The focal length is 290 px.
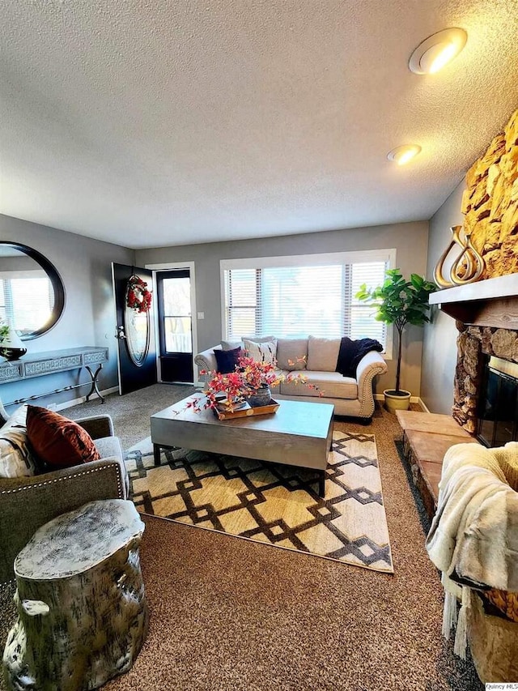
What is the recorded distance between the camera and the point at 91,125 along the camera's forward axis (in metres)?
1.79

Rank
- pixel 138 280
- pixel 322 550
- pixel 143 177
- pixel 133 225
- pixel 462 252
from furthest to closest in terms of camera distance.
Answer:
pixel 138 280 → pixel 133 225 → pixel 143 177 → pixel 462 252 → pixel 322 550

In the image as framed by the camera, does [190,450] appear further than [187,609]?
Yes

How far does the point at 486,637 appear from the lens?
937 millimetres

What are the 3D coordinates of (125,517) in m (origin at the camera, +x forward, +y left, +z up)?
(1.25, 0.58, -0.74)

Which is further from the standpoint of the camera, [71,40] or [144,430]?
[144,430]

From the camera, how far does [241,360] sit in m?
2.53

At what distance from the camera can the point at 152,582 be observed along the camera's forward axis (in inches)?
57.4

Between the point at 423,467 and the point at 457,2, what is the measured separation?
2.24m

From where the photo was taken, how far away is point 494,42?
124 centimetres

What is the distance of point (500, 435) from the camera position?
197 centimetres

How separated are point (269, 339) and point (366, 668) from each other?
3614mm

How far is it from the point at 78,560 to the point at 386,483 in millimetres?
2069

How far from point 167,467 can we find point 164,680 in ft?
5.04

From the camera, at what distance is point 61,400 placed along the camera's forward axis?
13.6ft

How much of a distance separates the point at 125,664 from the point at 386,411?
3485 mm

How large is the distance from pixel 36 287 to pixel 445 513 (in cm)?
477

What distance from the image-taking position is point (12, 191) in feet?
9.09

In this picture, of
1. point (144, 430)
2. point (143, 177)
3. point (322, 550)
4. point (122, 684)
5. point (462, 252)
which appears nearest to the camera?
point (122, 684)

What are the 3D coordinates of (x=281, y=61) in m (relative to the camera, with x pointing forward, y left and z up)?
(1.33, -0.10, 1.31)

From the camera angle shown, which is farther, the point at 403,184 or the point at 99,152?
the point at 403,184

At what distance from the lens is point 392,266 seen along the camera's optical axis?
4098 millimetres

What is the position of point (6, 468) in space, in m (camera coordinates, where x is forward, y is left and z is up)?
(1.29, 1.13, -0.55)
